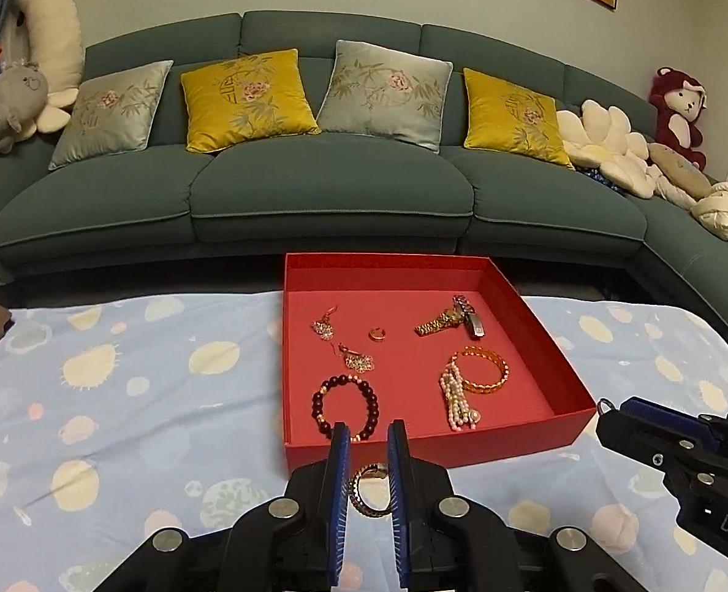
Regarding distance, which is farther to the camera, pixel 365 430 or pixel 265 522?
pixel 365 430

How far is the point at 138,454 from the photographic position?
0.236 m

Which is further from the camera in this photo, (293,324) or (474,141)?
(474,141)

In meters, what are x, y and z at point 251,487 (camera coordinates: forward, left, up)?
(0.231, 0.079, -0.130)

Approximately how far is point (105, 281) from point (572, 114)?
193.4cm

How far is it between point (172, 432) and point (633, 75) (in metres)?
2.437

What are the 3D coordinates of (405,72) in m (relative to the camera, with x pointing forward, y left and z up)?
(1.141, -0.137, 0.775)

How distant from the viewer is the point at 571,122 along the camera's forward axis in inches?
51.44

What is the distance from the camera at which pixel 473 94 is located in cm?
125.0

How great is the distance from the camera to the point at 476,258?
0.439 metres

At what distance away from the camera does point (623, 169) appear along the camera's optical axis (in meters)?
1.186

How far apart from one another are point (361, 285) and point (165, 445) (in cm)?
27.2

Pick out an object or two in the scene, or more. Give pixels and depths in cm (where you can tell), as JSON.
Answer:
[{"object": "teal sofa", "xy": [321, 186], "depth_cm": 87.2}, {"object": "pale blue cloth", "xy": [64, 419], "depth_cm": 24.6}, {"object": "red tray", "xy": [529, 321], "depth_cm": 35.6}, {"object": "small dark ring", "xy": [368, 490]}]

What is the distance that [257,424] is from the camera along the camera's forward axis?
27.7cm

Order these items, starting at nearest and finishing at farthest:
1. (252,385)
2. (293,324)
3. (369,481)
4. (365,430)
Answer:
1. (369,481)
2. (365,430)
3. (252,385)
4. (293,324)

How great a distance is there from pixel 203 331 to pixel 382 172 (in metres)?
0.695

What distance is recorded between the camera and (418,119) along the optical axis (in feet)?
3.820

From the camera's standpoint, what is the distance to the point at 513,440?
247mm
